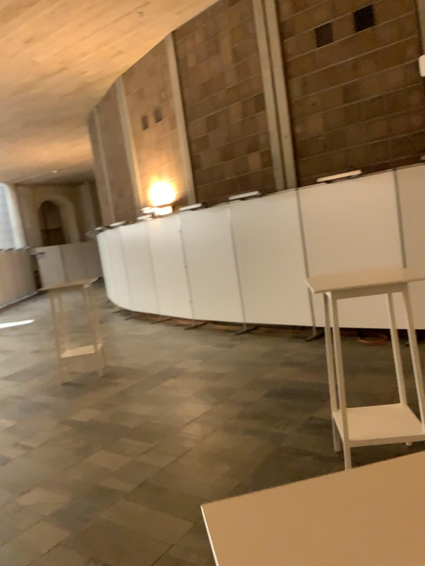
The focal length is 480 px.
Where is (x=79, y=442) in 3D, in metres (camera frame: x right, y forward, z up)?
(-1.07, 3.85, -1.34)

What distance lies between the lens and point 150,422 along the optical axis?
4043 millimetres

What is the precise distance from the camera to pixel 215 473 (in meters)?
3.09

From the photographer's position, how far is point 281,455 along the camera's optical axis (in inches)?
125

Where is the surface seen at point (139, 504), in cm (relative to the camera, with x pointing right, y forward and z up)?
(-43, 283, -136)

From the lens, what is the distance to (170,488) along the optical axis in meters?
2.96

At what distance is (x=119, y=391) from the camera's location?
494 centimetres

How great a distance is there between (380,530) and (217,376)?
14.6 feet

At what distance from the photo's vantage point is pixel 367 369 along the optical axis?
4520 mm

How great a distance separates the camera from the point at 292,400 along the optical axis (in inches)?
161

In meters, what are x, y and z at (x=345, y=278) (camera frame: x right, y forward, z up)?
(0.79, 2.82, -0.01)

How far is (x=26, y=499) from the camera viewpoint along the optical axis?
3068 millimetres

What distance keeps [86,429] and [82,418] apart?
0.96 feet

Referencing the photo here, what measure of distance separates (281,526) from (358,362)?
440cm

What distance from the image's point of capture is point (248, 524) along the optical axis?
25.0 inches

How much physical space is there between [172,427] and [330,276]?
1.90 metres
